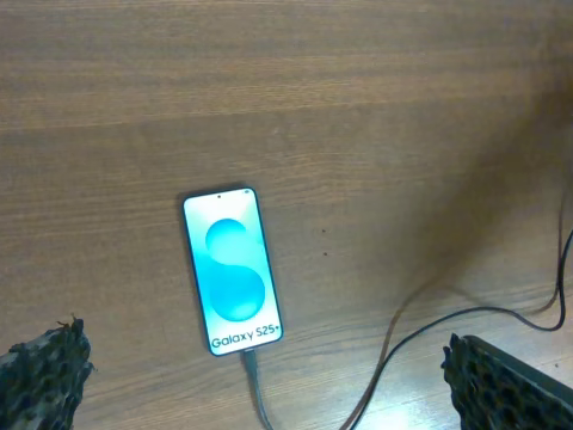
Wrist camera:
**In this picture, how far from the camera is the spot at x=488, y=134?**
Approximately 49.5 centimeters.

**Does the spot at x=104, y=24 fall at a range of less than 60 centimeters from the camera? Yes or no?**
Yes.

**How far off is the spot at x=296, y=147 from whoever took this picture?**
Roughly 42.3 centimeters from the viewpoint.

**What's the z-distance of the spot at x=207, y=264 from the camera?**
The depth is 37.7 centimeters.

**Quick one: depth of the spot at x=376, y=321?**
I'd estimate 43.0 centimeters.

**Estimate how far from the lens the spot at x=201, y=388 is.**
It's about 37.3 centimeters away.

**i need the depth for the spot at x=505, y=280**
The depth is 48.2 centimeters.

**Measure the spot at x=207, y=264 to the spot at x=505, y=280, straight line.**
Estimated: 36.4 centimeters.

